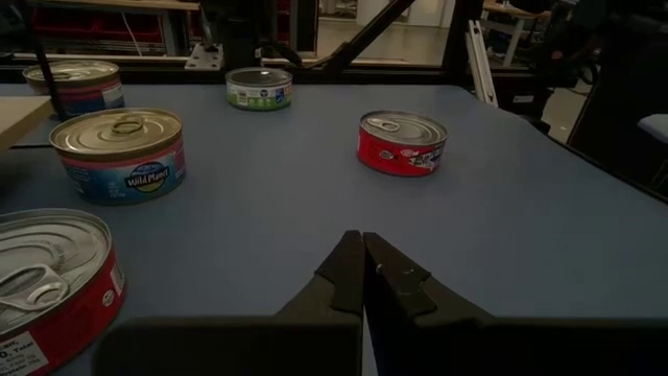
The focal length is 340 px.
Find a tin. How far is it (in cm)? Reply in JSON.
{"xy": [402, 139], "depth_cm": 29.6}
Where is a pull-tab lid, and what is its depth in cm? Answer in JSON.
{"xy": [108, 132], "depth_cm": 24.9}
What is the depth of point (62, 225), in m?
0.17
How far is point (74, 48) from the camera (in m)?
2.69
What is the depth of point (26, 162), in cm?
27.7
